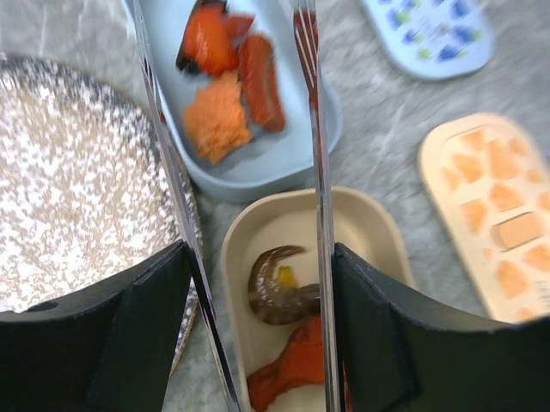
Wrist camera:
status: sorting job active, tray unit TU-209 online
> Check whether the distance from the camera to the beige lid at pixel 494,215 exceeds 600 mm.
no
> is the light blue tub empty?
no
> Depth of the blue tub at pixel 258,167 from the viewer in mm? Reply in plain English.
The blue tub at pixel 258,167 sits 232 mm from the camera.
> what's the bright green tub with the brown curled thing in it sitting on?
that tub is actually cream, not green, and it's on a grey surface.
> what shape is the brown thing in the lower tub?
curved, like a hook
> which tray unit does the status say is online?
TU-209
> Depth-wise, the dark brown chunk at pixel 277,287 or pixel 74,324: which comes first? Reply in plain English.
Between the dark brown chunk at pixel 277,287 and pixel 74,324, the one that comes first in depth is pixel 74,324.
> Depth of the orange chunk at pixel 296,369 from the viewer in mm? Reply in plain English.
Seen from the camera, the orange chunk at pixel 296,369 lies at a depth of 181 mm.
